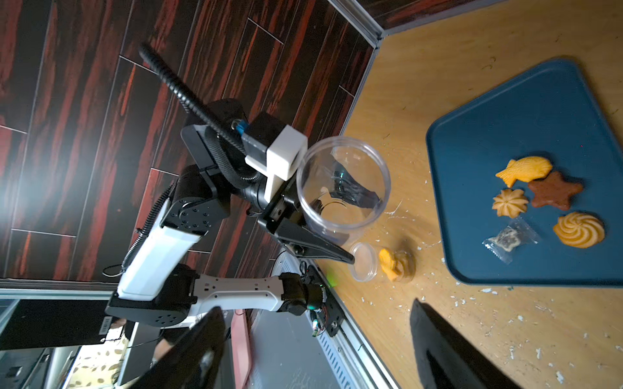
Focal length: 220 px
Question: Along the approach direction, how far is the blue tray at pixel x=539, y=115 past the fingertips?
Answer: ~28.9 centimetres

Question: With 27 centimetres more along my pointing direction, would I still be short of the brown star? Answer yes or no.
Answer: no

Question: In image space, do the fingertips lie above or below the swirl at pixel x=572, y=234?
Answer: below

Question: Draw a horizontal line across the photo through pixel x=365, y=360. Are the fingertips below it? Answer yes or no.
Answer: no

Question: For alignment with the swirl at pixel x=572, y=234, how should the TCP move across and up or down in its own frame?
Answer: 32.2 centimetres right and 7.8 centimetres down

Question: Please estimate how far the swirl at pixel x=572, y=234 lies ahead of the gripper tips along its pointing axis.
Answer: ~16.3 centimetres

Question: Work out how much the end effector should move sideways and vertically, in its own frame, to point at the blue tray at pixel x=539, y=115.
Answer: 34.2 centimetres right and 3.8 centimetres up

